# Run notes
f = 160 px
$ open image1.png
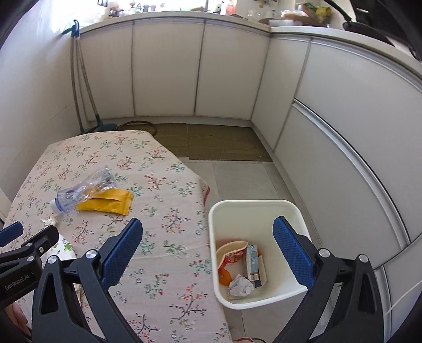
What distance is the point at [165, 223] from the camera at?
Approximately 29.3 cm.
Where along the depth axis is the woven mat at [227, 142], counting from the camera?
Approximately 99.3 cm.
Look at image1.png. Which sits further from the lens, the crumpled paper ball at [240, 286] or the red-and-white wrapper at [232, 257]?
The red-and-white wrapper.
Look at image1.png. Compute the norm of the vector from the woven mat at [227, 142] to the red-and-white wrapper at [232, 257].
Approximately 70.3 cm.
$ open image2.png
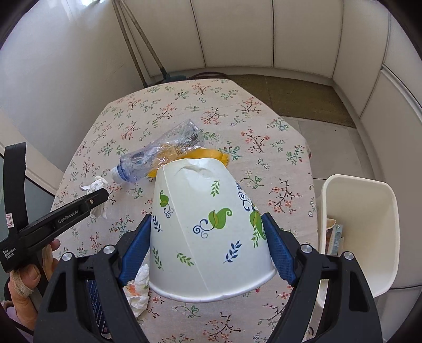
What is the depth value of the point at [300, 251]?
Approximately 6.7 cm.
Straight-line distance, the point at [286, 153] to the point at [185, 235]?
Approximately 24.1 cm.
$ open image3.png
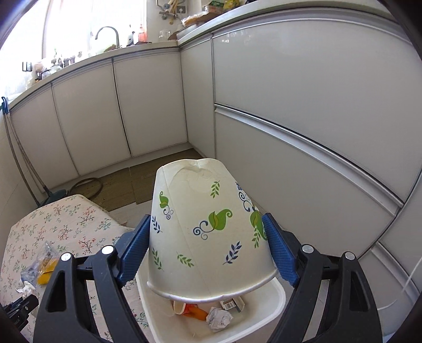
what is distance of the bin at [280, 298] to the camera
Approximately 18.8 cm.
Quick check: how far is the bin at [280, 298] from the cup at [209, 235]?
Approximately 23.2 cm.
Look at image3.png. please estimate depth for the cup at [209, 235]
Approximately 8.2 cm.
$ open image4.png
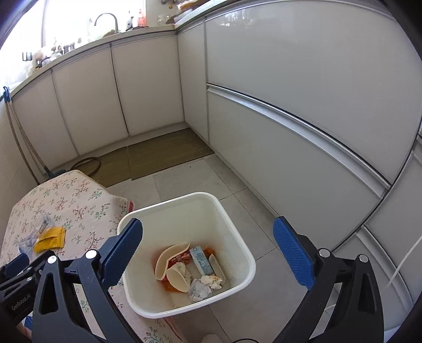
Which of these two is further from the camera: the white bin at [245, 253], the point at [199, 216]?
The point at [199, 216].
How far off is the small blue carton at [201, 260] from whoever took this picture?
Approximately 41.9 cm.
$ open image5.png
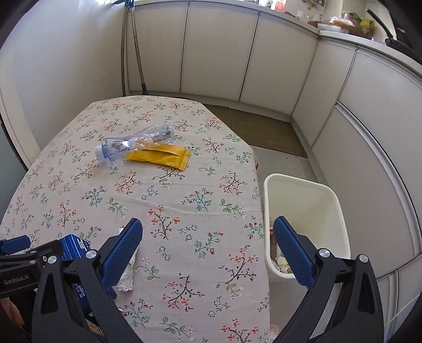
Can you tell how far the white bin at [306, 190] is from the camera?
Approximately 35.0 cm.
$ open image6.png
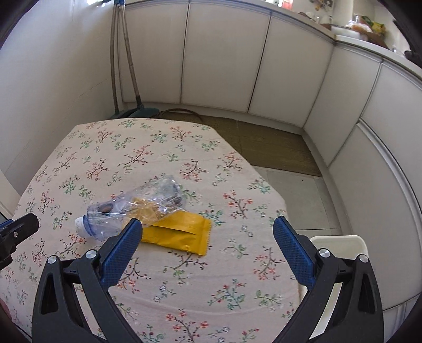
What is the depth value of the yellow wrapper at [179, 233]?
Approximately 21.6 cm.
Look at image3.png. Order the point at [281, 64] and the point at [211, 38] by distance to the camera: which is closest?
The point at [281, 64].
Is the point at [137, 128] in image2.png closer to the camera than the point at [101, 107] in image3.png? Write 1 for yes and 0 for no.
1
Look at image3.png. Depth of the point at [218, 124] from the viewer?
Approximately 68.0 cm.
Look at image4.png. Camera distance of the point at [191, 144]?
Approximately 102.0 cm.
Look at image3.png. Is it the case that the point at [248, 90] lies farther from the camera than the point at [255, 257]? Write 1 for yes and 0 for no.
1
